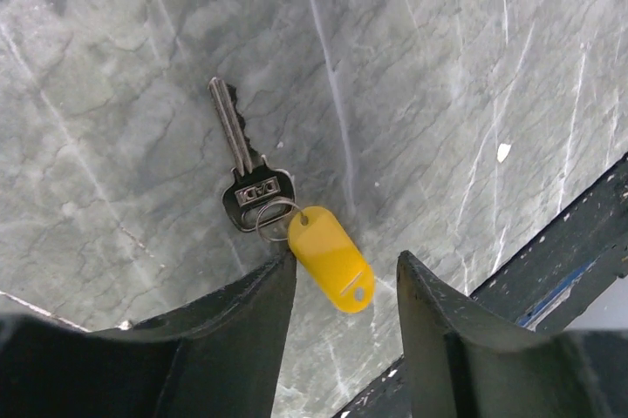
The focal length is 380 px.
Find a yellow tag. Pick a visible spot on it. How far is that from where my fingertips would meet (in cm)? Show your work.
Where the fingertips would meet: pixel (343, 255), depth ≈ 14.9 cm
Yellow tag: pixel (320, 243), depth ≈ 14.3 cm
Ahead = object depth - fingertip depth = 14.3 - 14.9 = -0.6 cm
Right of the fingertips ≈ -0.9 cm
Down from the fingertips ≈ -0.5 cm
Total distance = √(ahead² + right² + down²) = √((-0.6)² + (-0.9)² + (-0.5)²) = 1.2 cm
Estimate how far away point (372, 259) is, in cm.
17.4
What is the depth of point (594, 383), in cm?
3.1
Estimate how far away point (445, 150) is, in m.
0.164
